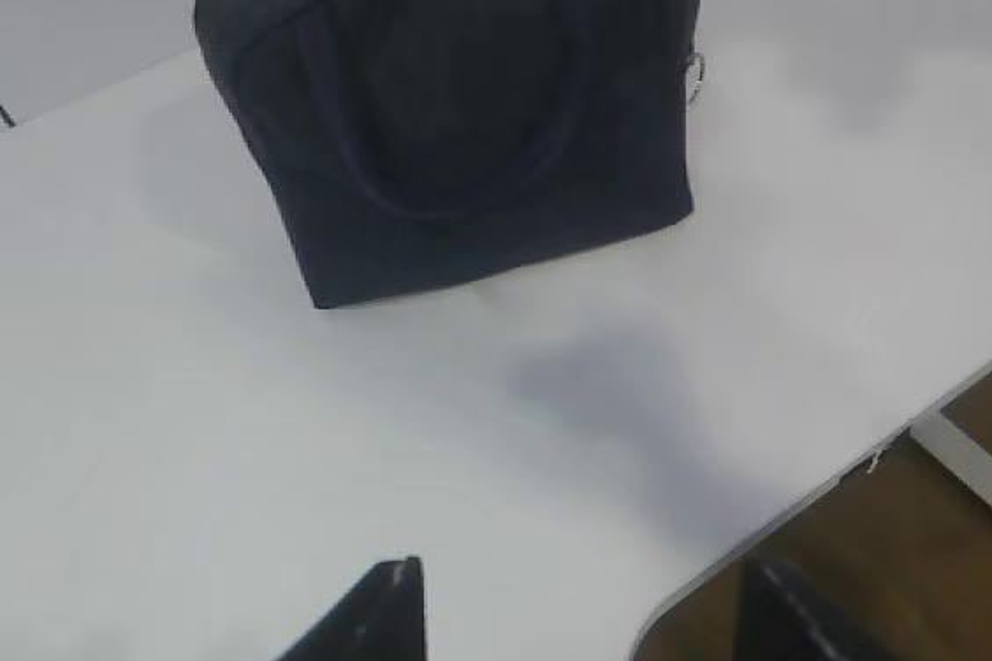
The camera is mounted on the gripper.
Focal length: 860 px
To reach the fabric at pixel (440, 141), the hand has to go left.
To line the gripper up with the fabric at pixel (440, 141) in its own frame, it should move 6.1 centimetres left and 3.8 centimetres up.
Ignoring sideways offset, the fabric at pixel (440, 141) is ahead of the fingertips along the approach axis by 31.1 centimetres.
